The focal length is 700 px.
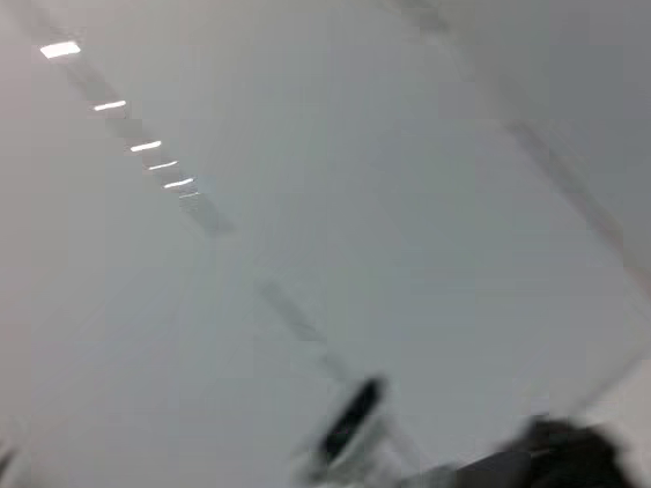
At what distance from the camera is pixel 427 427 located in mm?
887

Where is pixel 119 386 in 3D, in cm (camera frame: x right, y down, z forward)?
(-24.6, 17.1, 84.6)

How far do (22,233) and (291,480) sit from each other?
1.440ft

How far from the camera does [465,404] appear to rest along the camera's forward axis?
2.924ft

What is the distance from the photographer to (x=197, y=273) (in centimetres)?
85.6

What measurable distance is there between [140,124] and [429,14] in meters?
0.378

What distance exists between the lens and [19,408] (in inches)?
32.83

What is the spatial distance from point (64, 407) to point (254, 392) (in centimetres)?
22.4

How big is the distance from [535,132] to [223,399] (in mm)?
511

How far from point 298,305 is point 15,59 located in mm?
443

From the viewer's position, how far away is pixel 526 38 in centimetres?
84.1

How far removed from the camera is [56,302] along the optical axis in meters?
0.841

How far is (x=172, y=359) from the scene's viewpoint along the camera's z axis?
0.852 m

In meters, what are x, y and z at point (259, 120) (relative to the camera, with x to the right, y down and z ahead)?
(-0.081, -0.151, 0.863)

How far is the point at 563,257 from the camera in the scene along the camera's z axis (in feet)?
2.957

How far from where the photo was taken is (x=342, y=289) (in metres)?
0.875

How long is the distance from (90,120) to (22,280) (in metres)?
0.205

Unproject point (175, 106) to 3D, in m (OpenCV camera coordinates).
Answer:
(-0.182, -0.166, 0.854)
